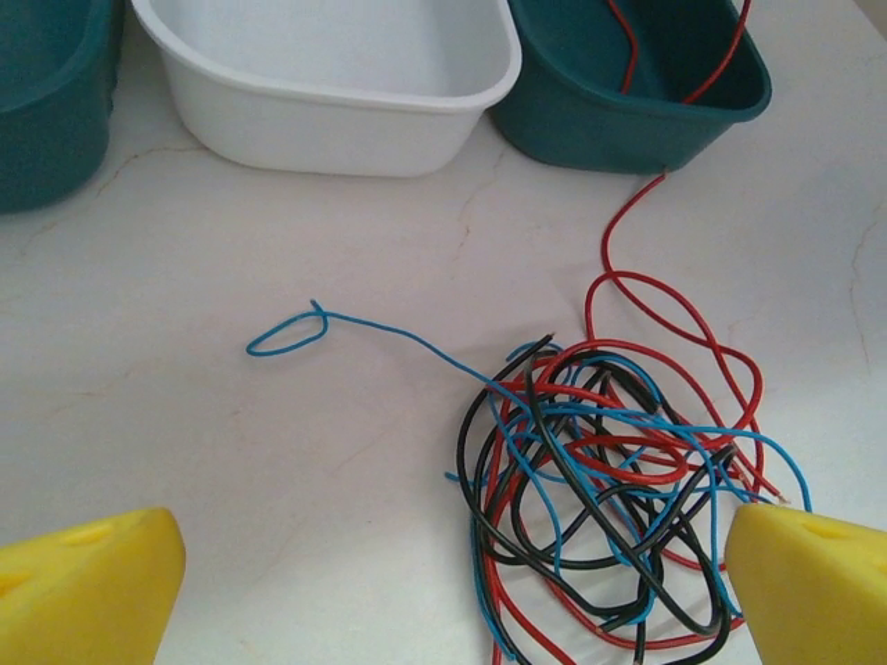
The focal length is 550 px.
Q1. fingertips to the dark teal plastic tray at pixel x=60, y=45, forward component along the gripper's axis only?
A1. Around 21.3 centimeters to go.

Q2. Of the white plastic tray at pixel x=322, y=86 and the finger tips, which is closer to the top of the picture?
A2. The white plastic tray at pixel x=322, y=86 is nearer the top of the picture than the finger tips.

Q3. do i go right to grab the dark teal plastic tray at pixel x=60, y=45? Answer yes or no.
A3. No.

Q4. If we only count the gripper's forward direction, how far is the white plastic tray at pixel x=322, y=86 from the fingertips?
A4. About 15.8 centimeters, forward only.

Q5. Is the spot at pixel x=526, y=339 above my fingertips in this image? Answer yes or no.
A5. Yes.

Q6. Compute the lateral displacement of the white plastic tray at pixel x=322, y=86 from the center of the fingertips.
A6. 4.9 centimeters to the left, approximately.

